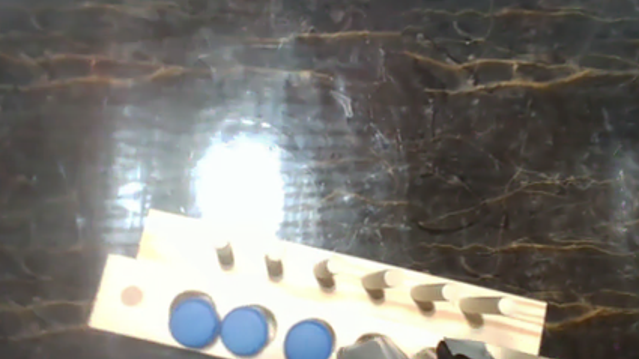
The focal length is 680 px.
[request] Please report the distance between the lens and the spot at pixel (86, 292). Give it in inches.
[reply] 15.1 inches.
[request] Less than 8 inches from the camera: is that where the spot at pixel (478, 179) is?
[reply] No.
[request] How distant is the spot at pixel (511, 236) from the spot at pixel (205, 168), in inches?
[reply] 7.4 inches.
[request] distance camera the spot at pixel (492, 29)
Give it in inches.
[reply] 17.1 inches.
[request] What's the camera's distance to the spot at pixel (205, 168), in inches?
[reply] 15.8 inches.
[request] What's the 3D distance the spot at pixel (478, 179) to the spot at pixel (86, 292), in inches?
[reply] 9.5 inches.
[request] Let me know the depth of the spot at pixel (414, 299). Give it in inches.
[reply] 15.2 inches.
